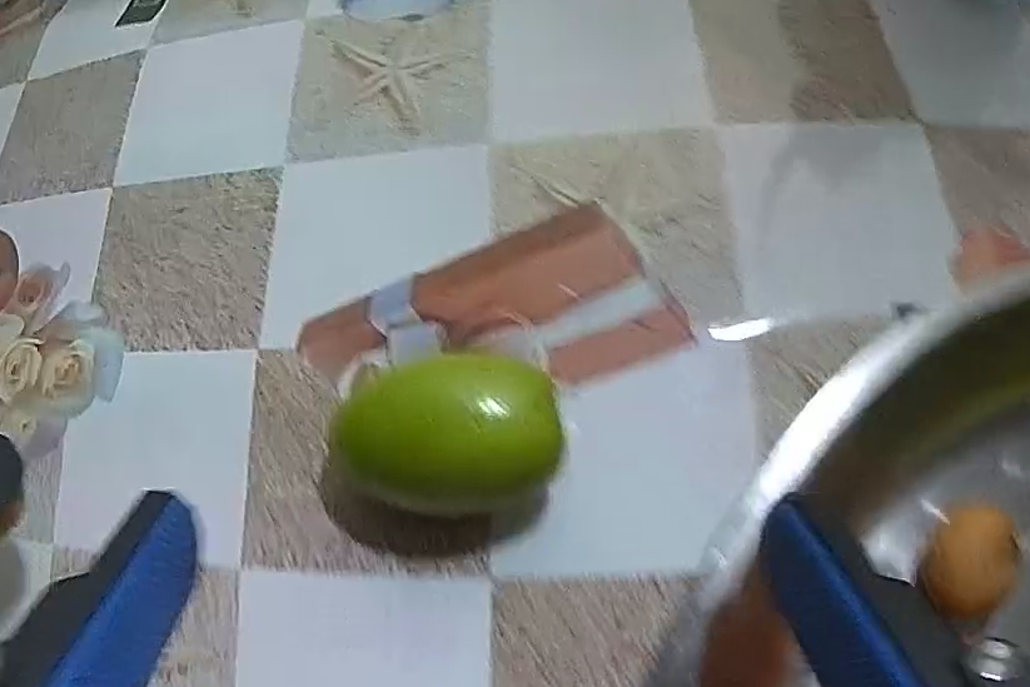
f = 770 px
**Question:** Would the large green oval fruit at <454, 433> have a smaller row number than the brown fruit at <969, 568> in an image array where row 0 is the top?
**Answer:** yes

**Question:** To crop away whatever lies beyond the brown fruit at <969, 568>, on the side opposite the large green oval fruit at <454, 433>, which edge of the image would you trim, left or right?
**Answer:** right

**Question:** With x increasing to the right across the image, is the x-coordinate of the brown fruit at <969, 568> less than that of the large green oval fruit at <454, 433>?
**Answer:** no

